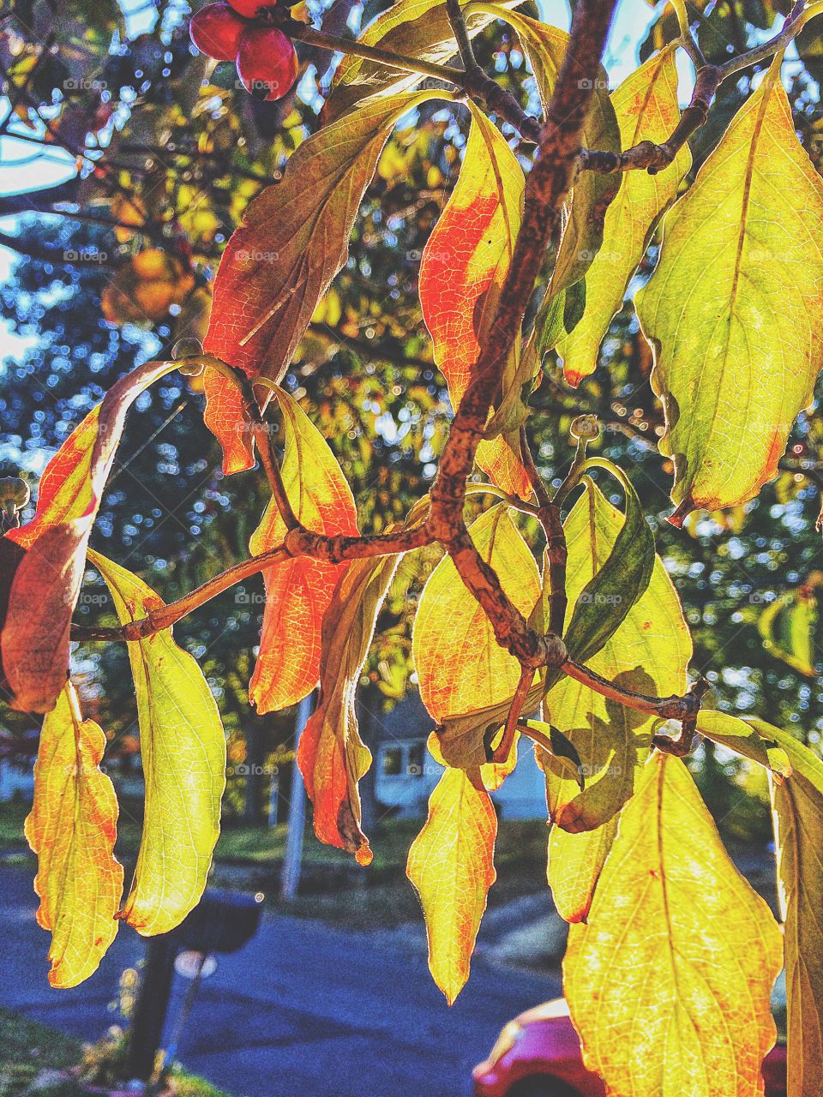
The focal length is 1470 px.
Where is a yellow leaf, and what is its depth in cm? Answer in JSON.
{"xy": [168, 766], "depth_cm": 30.5}
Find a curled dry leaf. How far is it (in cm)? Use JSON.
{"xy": [475, 280], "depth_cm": 29.4}
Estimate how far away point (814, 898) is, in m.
0.291
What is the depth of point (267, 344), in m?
0.295
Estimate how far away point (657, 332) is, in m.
0.294
